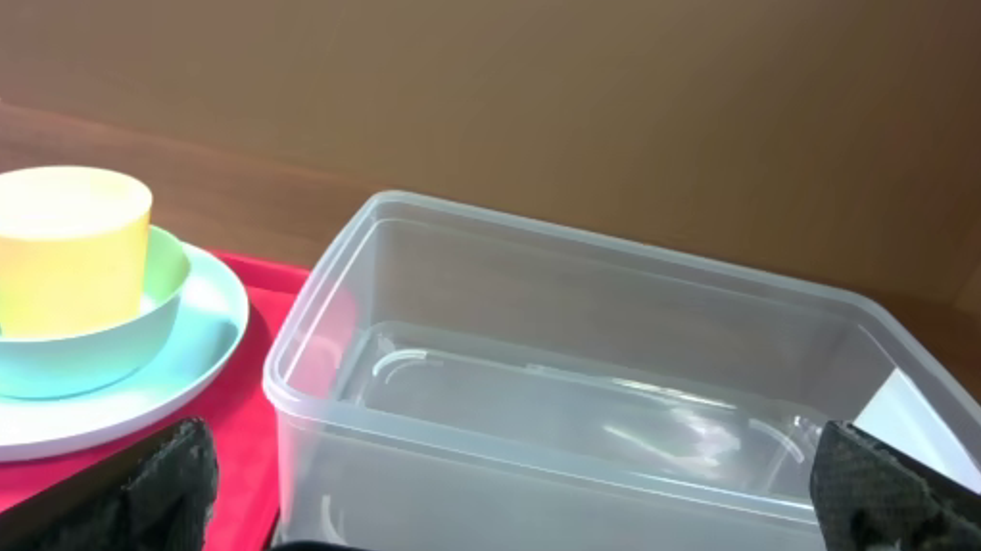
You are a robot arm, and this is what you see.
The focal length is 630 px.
Query: If this photo were cropped to just its right half, would most of the cup survive the crop?
Result: no
Query: Does the cup fall inside the right half of the frame?
Result: no
Query: If this photo were cropped to just its left half, would most of the bowl seen at (23, 367) survive the crop?
Result: yes
